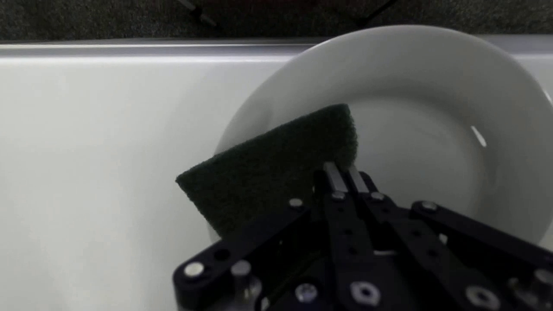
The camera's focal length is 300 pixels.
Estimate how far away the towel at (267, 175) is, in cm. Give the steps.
True size ≈ 10.1 cm
Opposite edges: (196, 207), (357, 136)
Size in the image = √((357 - 196)² + (207 - 136)²) = 176 px
Depth = focal length × true size / size in the image = 300 × 10.1 / 176 = 17.2 cm
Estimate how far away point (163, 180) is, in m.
0.23
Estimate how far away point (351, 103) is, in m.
0.19
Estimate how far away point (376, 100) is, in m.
0.19
